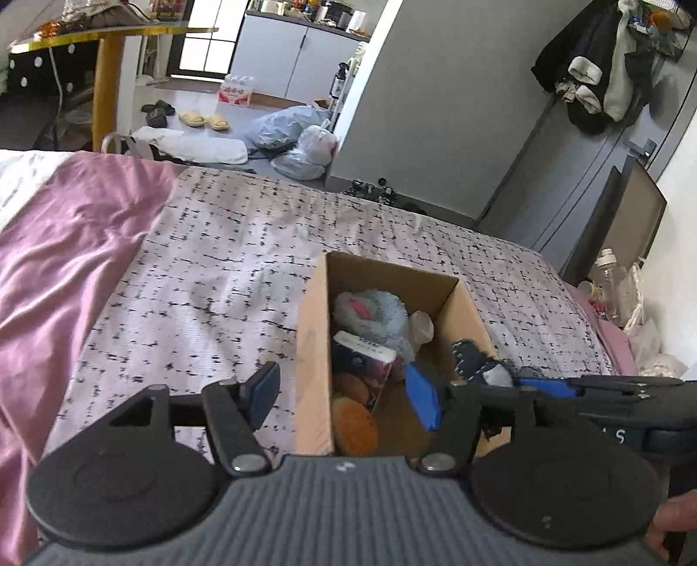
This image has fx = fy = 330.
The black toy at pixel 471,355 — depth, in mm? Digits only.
198

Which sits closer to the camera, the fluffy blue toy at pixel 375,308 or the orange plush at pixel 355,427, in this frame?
orange plush

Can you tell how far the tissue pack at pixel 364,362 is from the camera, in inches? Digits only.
10.2

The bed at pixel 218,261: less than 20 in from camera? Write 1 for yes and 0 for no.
1

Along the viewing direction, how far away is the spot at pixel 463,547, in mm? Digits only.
37

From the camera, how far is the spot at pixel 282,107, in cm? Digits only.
225.8

